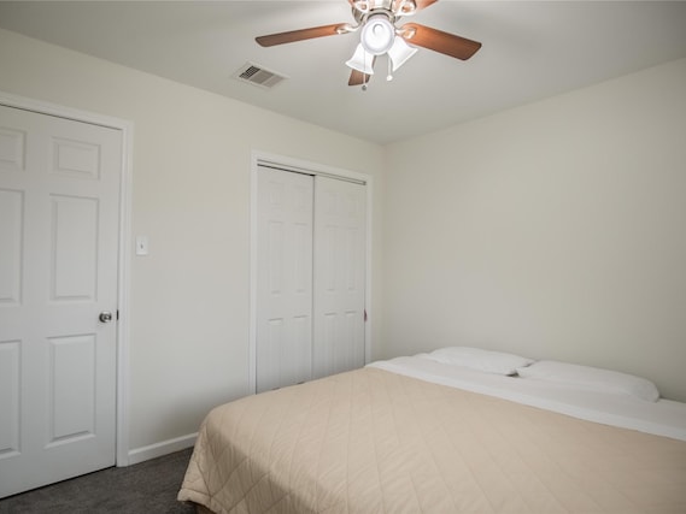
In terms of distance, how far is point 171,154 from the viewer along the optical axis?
254 centimetres

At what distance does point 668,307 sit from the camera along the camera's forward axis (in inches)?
91.6

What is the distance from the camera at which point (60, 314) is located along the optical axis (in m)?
2.13

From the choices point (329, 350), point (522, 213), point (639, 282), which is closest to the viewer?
point (639, 282)

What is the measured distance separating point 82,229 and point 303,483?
1.89 m

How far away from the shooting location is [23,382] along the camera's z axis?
79.1 inches

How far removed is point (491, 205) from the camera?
3.12 meters

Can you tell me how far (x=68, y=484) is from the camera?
2095mm

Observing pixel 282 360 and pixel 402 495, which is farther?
pixel 282 360

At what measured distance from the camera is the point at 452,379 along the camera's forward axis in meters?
2.34

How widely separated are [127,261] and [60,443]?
1.08 m

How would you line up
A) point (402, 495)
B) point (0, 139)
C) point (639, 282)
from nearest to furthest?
point (402, 495) < point (0, 139) < point (639, 282)

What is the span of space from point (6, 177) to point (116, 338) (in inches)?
41.4

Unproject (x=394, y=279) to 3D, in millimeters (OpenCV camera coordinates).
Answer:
(501, 224, 3795)

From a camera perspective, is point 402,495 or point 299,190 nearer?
point 402,495

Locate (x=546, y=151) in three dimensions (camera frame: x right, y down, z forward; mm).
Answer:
(1460, -763, 2832)

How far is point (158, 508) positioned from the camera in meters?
1.92

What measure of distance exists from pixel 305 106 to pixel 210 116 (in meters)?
0.72

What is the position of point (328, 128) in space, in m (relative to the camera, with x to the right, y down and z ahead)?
(-0.13, -1.15, 3.43)

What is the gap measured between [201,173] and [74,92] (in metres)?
0.84

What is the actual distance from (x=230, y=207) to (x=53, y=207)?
3.52ft

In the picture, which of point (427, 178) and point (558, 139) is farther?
point (427, 178)

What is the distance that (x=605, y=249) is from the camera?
8.36 ft
